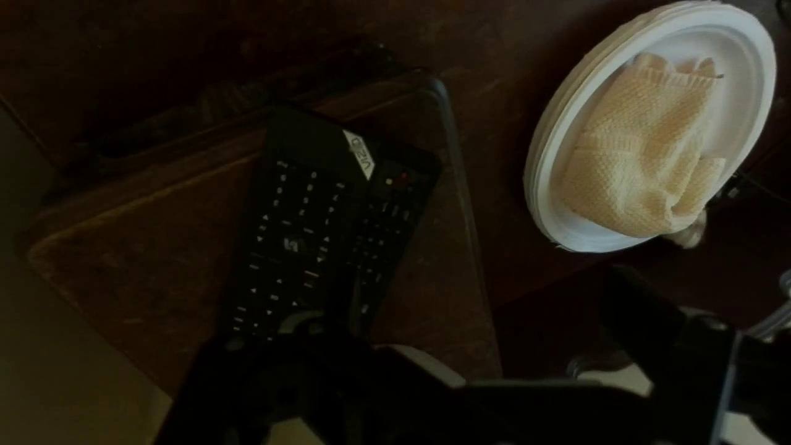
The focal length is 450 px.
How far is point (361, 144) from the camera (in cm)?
21.5
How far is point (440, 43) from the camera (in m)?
0.347
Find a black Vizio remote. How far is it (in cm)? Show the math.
Pixel: (342, 184)
Endpoints: (244, 216), (398, 262)
Size in the image = √((398 - 244)² + (262 - 216)²) = 161 px
Real size ≈ 8.7 cm
Distance = focal length × real size / size in the image = 450 × 8.7 / 161 = 24.3 cm
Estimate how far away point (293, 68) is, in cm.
29.9
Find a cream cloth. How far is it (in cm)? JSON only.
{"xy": [641, 178], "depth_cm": 42.1}
